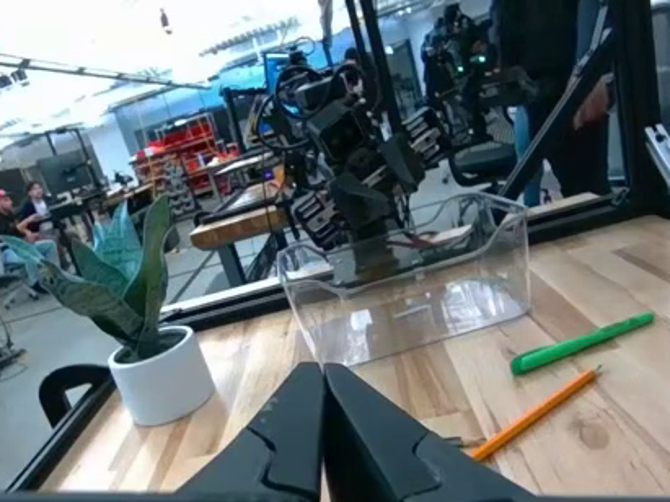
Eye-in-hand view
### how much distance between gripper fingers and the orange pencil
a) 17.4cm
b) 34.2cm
b

